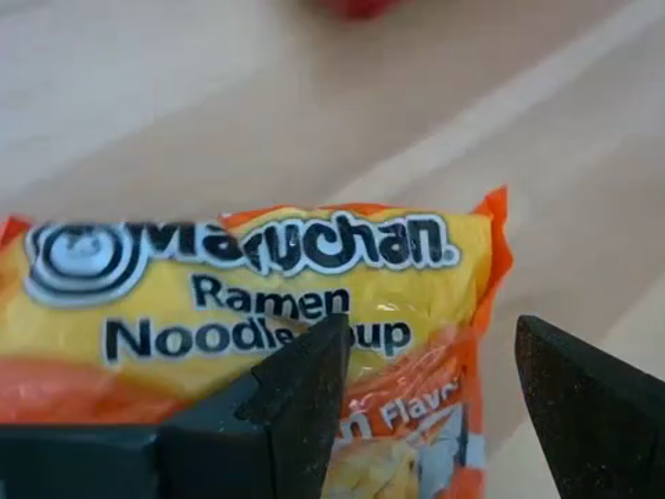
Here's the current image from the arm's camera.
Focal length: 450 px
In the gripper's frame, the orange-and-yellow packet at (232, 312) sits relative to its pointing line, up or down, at 0.4 inches up.
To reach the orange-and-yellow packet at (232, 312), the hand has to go left.
